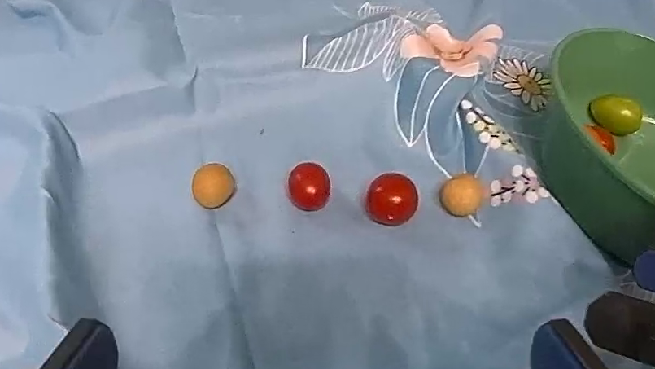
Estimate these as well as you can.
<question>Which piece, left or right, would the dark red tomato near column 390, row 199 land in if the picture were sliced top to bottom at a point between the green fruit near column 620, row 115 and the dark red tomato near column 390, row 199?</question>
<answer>Left.</answer>
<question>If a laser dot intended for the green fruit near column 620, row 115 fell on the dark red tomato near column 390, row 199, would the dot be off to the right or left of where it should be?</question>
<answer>Left.</answer>
